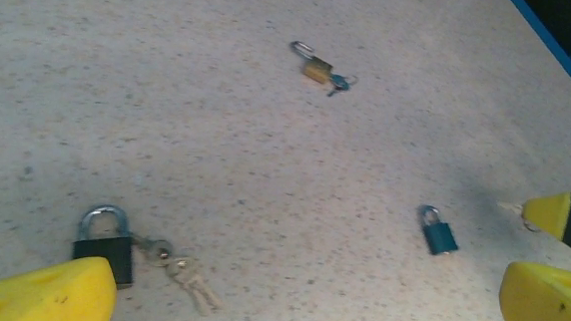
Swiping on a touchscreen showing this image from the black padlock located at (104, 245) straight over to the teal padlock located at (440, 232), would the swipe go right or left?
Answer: right
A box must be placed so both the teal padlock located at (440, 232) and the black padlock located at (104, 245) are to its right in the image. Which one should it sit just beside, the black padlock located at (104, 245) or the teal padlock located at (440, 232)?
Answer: the black padlock
